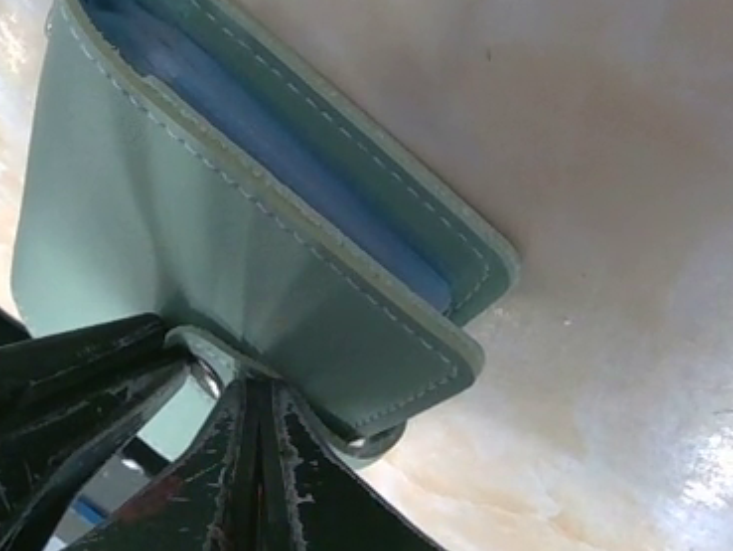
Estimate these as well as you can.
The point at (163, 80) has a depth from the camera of 4.7 inches.
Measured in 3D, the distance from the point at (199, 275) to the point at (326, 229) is 1.1 inches.
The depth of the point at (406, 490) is 6.9 inches.
